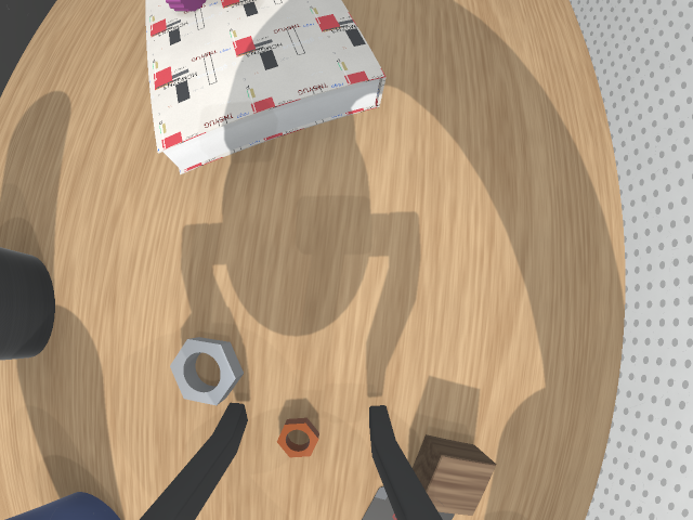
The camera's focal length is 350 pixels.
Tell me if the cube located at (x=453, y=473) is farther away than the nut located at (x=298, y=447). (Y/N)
N.
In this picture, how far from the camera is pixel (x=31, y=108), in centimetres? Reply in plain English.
From where the picture was taken, pixel (x=31, y=108) is about 19.8 cm away.
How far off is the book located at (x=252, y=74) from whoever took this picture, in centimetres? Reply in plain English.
From the lens, the book located at (x=252, y=74) is about 16.9 cm away.
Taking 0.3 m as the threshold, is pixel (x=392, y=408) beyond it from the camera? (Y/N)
N.
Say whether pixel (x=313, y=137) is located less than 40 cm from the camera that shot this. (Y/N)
Y.
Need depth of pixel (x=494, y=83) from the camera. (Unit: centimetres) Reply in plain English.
Pixel (x=494, y=83) has a depth from the camera of 21.1 cm.
